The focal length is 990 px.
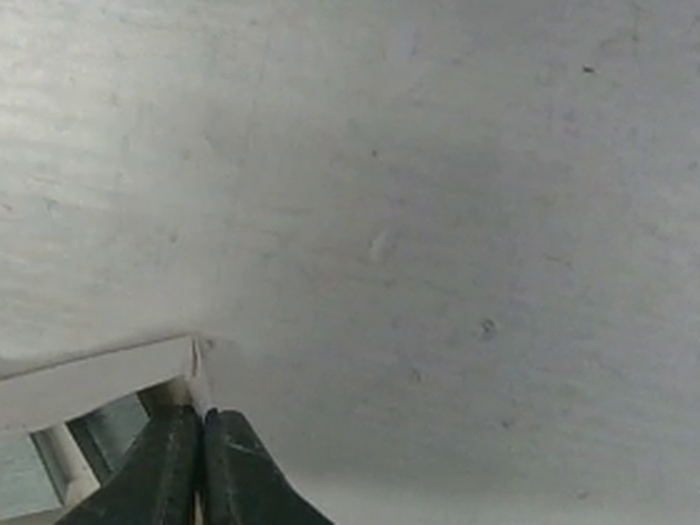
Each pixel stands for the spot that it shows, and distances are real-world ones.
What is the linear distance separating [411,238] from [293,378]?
0.095 ft

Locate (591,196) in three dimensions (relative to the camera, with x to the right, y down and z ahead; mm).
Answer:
(33, -9, 144)

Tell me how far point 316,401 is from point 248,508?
0.188 ft

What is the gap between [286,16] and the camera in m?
0.130

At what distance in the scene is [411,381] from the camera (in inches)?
6.10

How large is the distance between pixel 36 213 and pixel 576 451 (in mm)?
92

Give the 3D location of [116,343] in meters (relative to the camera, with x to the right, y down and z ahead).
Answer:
(-0.036, 0.013, 0.149)

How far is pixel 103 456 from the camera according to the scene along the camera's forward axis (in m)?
0.153

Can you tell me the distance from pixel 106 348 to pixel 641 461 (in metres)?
0.087

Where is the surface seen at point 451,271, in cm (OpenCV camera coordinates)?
(1.4, 0.1, 14.7)

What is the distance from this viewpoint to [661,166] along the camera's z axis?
0.467 ft

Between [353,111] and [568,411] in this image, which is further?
[568,411]

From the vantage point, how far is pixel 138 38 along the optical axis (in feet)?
0.427

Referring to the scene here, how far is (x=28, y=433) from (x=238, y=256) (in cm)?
4.4

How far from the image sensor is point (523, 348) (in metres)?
0.154

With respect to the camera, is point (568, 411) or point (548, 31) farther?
point (568, 411)

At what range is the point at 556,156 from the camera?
0.462ft

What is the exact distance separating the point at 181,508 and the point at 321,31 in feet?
0.212

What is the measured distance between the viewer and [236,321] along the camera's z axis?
0.149 meters

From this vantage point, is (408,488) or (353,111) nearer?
(353,111)

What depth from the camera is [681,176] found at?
0.470 ft
